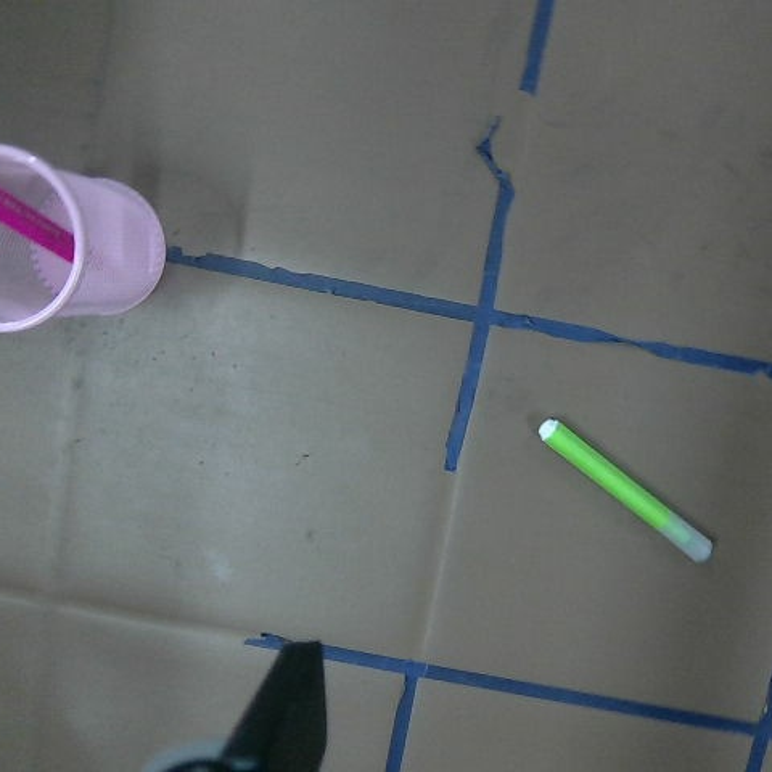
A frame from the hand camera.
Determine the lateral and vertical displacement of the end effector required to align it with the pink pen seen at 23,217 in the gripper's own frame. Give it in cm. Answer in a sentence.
The sideways and vertical offset from the gripper's axis to the pink pen seen at 23,217 is 25.7 cm to the left and 12.5 cm up.

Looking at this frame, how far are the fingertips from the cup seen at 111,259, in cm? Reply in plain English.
Straight-line range from the fingertips to the cup seen at 111,259: 34.1 cm.

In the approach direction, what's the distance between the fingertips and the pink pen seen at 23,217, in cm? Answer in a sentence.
The axial distance from the jaws to the pink pen seen at 23,217 is 23.9 cm.

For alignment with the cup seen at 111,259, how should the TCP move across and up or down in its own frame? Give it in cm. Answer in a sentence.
To center the cup seen at 111,259 on the tool axis, the gripper moves 21.4 cm to the left and 10.3 cm up.

